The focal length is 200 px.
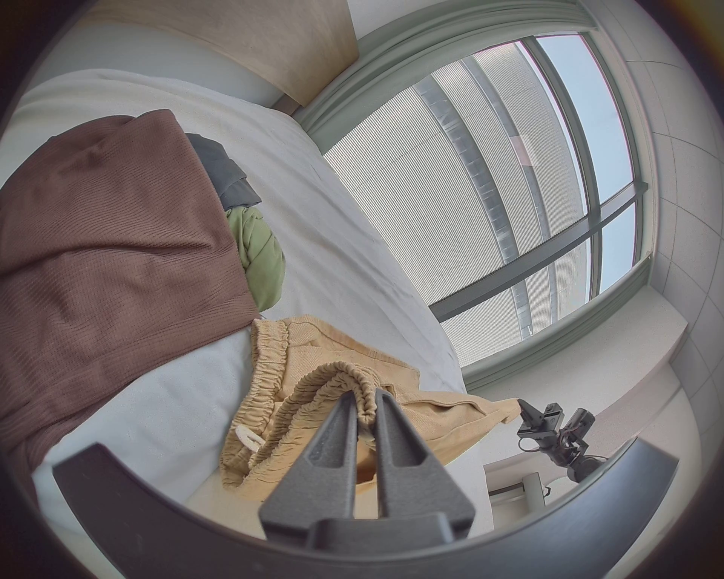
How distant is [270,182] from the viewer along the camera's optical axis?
0.345 meters

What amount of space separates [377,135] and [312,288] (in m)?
1.044

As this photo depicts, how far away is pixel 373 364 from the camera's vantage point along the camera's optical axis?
0.343 metres

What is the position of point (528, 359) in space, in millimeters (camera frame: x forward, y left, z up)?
(1460, -1607, -669)

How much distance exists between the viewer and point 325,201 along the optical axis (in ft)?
1.866

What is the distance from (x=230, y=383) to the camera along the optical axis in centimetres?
12.4

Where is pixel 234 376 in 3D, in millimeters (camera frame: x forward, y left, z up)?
(130, 100, -68)

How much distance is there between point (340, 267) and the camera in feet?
1.440

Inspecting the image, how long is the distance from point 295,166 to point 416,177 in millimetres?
785

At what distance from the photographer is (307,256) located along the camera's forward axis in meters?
0.348

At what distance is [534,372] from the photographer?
145.2 centimetres

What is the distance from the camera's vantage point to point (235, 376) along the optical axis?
0.131 metres

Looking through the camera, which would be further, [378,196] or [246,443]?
[378,196]

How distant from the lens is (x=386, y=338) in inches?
18.43

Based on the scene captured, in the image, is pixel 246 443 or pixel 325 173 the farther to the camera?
pixel 325 173

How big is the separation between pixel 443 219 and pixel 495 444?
1.982 metres

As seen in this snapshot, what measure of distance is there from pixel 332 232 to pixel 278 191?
0.570 ft

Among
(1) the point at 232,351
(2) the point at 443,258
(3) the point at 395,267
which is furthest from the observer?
(2) the point at 443,258

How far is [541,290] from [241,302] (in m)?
1.891

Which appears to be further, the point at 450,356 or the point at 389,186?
the point at 450,356

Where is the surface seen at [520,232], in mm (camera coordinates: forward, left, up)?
(1132, -1135, 418)

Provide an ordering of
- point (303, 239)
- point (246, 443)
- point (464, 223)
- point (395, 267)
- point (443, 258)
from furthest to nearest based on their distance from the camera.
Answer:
point (443, 258), point (464, 223), point (395, 267), point (303, 239), point (246, 443)

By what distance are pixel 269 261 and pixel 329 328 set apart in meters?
0.114
